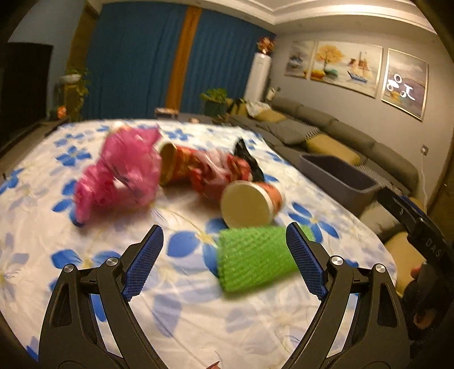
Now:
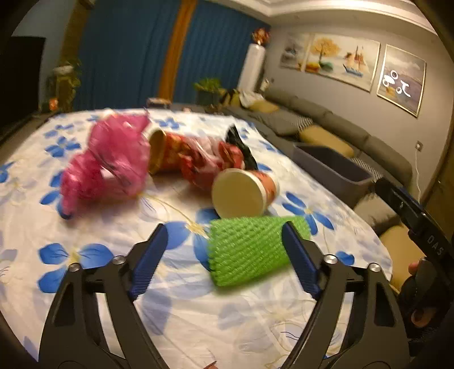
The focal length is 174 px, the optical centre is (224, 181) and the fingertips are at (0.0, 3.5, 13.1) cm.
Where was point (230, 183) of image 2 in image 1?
[238, 195]
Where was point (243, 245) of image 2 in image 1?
[250, 253]
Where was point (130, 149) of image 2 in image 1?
[142, 162]
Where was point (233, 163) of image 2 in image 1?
[241, 175]
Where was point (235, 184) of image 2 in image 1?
[243, 196]
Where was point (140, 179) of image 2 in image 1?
[152, 190]
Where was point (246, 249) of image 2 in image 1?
[253, 257]
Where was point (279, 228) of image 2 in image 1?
[284, 238]
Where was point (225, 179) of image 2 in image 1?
[233, 191]
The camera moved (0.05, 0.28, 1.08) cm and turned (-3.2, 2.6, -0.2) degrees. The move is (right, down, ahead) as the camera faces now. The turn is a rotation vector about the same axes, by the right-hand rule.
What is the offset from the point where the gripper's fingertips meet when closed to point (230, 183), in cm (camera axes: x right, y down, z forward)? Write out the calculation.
Match in image 1: (238, 195)
Lens distortion: small
Without the rotation = (238, 195) rotated by (3.2, -2.6, 0.2) degrees = (230, 185)
Disparity in y = 185 - 183 = 2 px, too small to triangulate
Depth by eye ~ 20.4 cm
Right of the camera = (x - centre x) * depth / focal length = (230 - 224) * 20.4 / 174 = 0.7 cm
Down from the camera = (y - centre y) * depth / focal length = (183 - 181) * 20.4 / 174 = 0.2 cm
From the fingertips = (right, down, depth) - fingertips = (0.7, 0.2, 20.4) - (0.0, 3.5, 13.1) = (0.7, -3.3, 7.3) cm
Between the fingers? no
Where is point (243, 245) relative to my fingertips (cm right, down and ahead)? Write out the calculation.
Match in image 1: (250, 253)
Lens distortion: small
Without the rotation = (250, 253) rotated by (3.2, -2.6, 0.2) degrees = (241, 242)
Disparity in y = 242 - 245 = -3 px, too small to triangulate
Depth by eye ~ 14.7 cm
Right of the camera ~ 1.6 cm
Down from the camera ~ 5.8 cm
From the fingertips = (right, down, depth) - fingertips = (1.6, 5.8, 14.7) - (0.0, 3.5, 13.1) = (1.6, 2.3, 1.6) cm
Between the fingers? no
